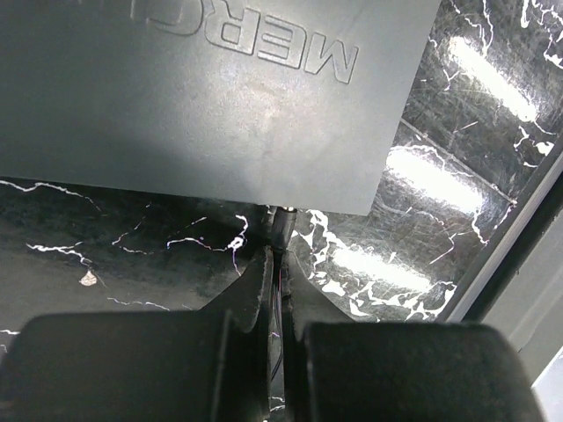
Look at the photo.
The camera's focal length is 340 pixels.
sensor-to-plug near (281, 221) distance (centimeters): 13.5
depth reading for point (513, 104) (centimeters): 17.1
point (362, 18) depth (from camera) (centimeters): 10.2
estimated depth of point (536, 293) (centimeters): 24.5
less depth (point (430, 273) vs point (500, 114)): point (500, 114)
